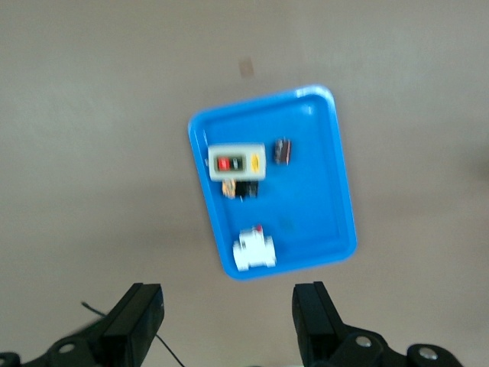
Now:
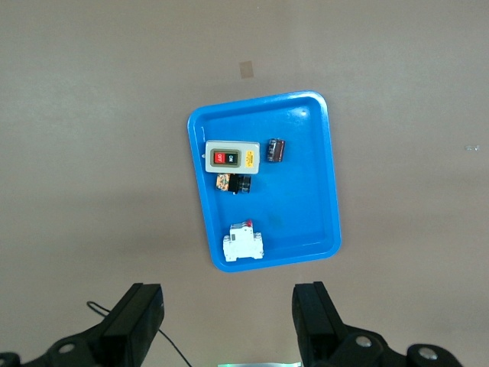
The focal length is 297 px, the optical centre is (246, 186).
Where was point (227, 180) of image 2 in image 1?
[233, 185]
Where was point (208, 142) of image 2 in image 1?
[210, 148]
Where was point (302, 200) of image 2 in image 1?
[313, 201]
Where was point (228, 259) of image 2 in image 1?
[239, 268]
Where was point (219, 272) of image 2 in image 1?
[231, 280]
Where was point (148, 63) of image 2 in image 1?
[143, 68]
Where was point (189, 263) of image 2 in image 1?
[200, 272]
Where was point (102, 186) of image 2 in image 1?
[106, 198]
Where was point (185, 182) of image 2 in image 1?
[190, 189]
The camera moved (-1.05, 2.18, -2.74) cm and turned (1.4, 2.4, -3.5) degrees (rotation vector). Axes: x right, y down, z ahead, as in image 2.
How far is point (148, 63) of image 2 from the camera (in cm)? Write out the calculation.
Match in image 1: (143, 68)
Lens distortion: small
Without the rotation = (143, 68) rotated by (-1.4, -2.4, 3.5) degrees = (137, 68)
Parallax in x = 137 - 148 = -11 px
Pixels from centre = 137 - 246 = -109 px
Depth = (focal length · move right - pixels from centre · move ahead) / parallax = (297 · (-1.05) - (-109) · (-2.74)) / (-11) = (-311.85 - 298.66) / (-11) = -610.51 / (-11) = 55.5 cm
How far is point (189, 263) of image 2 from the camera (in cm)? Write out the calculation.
Match in image 1: (200, 272)
Lens distortion: small
Without the rotation = (200, 272) rotated by (-1.4, -2.4, 3.5) degrees = (181, 277)
Parallax in y = 277 - 263 = 14 px
Pixels from centre = 277 - 186 = 91 px
Depth = (focal length · move down - pixels from centre · move ahead) / parallax = (297 · 2.18 - 91 · (-2.74)) / 14 = (647.46 - (-249.34)) / 14 = 896.8 / 14 = 64.1 cm
